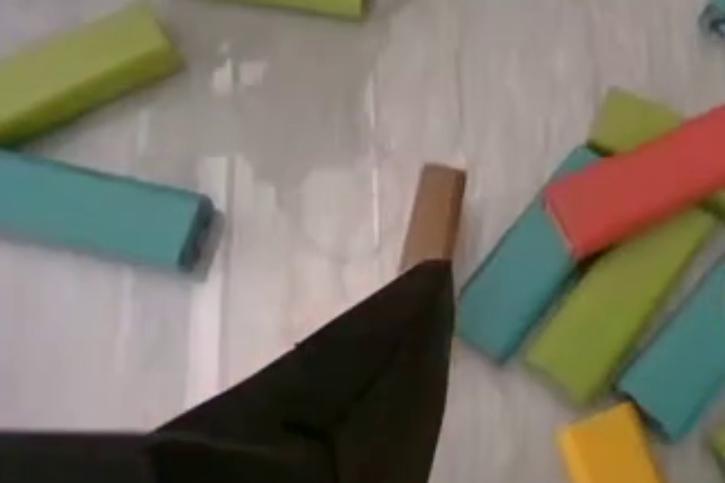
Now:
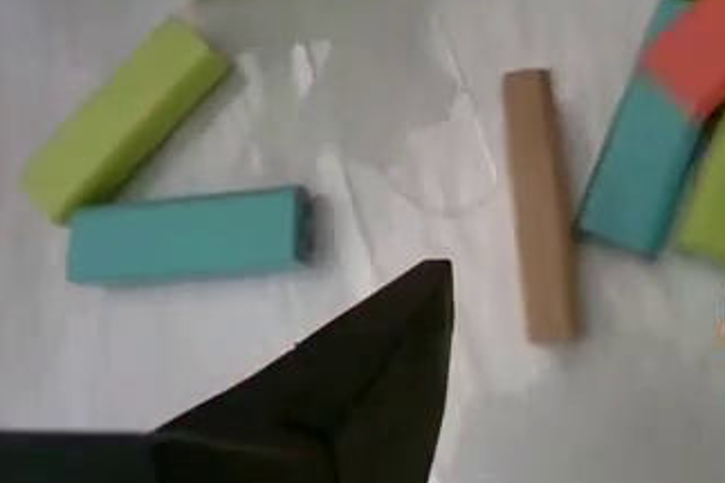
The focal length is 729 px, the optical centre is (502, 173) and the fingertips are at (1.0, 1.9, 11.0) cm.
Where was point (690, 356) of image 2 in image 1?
[504, 458]
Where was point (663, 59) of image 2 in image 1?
[563, 197]
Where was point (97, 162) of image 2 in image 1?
[17, 108]
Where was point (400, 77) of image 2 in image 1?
[331, 129]
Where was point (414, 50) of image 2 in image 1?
[351, 111]
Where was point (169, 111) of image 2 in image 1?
[107, 85]
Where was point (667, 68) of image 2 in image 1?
[564, 206]
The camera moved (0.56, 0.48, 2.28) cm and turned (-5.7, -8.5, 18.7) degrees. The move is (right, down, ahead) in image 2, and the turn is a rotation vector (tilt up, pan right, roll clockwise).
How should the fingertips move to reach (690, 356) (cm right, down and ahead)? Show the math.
Same point in image 1: (504, 458)
Lens distortion: small
Without the rotation = (504, 458) rotated by (5.7, 8.5, -18.7) degrees = (688, 350)
Disparity in y = 350 − 356 = -6 px, too small to triangulate
Depth by eye ≈ 20.1 cm
Right of the camera = (x − centre x) × depth / focal length = (690 − 502) × 20.1 / 729 = 5.2 cm
Down from the camera = (y − centre y) × depth / focal length = (356 − 173) × 20.1 / 729 = 5.0 cm
From the fingertips = (right, down, depth) − fingertips = (5.2, 5.0, 20.1) − (1.0, 1.9, 11.0) = (4.2, 3.1, 9.1) cm
Between the fingers? no
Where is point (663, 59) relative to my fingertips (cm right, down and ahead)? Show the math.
Same point in image 1: (563, 197)
Lens distortion: small
Without the rotation = (563, 197) rotated by (5.7, 8.5, -18.7) degrees = (665, 86)
Disparity in y = 86 − 59 = 27 px
Pixels from centre = 86 − 173 = -87 px
Depth = (focal length × move down − pixels from centre × move ahead) / disparity = (729 × 0.48 − (-87) × 2.28) / 27 = (349.92 − (-198.36)) / 27 = 548.28 / 27 = 20.3 cm
Right of the camera = (x − centre x) × depth / focal length = (663 − 502) × 20.3 / 729 = 4.5 cm
Down from the camera = (y − centre y) × depth / focal length = (59 − 173) × 20.3 / 729 = -3.2 cm
From the fingertips = (right, down, depth) − fingertips = (4.5, -3.2, 20.3) − (1.0, 1.9, 11.0) = (3.5, -5.1, 9.3) cm
Between the fingers? no
